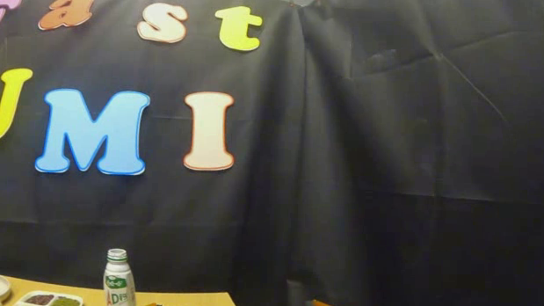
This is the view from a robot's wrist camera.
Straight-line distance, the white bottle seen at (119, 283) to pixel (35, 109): 73.2 centimetres.
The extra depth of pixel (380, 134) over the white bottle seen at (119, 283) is 31.7 centimetres.
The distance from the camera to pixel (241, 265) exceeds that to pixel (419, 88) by 26.0 centimetres.
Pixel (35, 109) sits 70.7 centimetres from the camera.
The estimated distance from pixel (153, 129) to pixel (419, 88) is 80.0 centimetres.
